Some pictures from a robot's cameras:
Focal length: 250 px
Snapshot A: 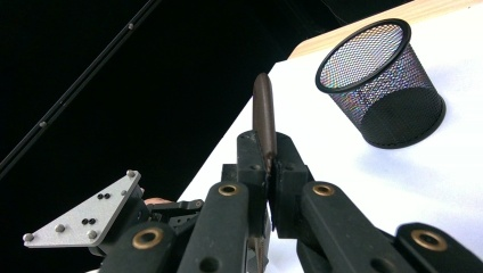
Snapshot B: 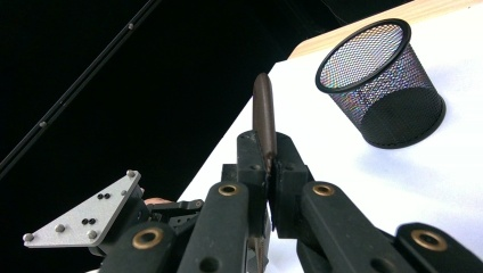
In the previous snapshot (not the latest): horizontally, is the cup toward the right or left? Right.
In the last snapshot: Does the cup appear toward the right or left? Right.
